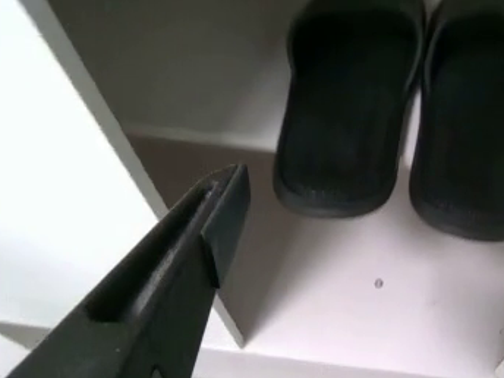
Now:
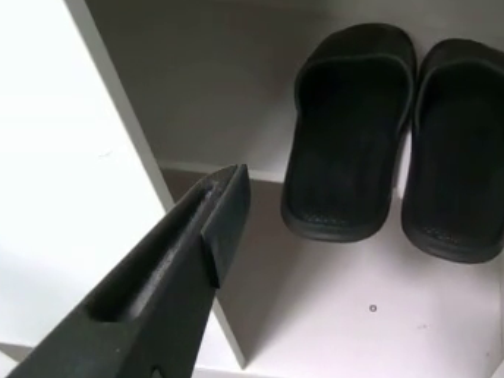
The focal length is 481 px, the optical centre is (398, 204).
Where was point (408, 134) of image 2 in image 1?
[416, 94]
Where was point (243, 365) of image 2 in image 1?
[242, 344]
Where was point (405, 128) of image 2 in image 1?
[413, 87]
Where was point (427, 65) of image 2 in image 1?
[437, 16]
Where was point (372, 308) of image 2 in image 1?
[378, 283]
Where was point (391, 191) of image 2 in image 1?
[398, 159]
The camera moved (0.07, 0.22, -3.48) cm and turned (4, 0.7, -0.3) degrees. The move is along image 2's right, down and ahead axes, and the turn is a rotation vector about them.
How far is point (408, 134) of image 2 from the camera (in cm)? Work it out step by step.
Same point in image 1: (416, 94)
Lens distortion: small
Without the rotation = (416, 94) rotated by (-4, -0.7, 0.3) degrees = (410, 129)
Parallax in y = 129 − 134 = -5 px, too small to triangulate
Depth ≈ 33.2 cm
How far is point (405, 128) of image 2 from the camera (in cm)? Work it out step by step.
Same point in image 1: (413, 87)
Lens distortion: small
Without the rotation = (413, 87) rotated by (-4, -0.7, 0.3) degrees = (407, 122)
Parallax in y = 122 − 128 = -6 px, too small to triangulate
Depth ≈ 33.1 cm
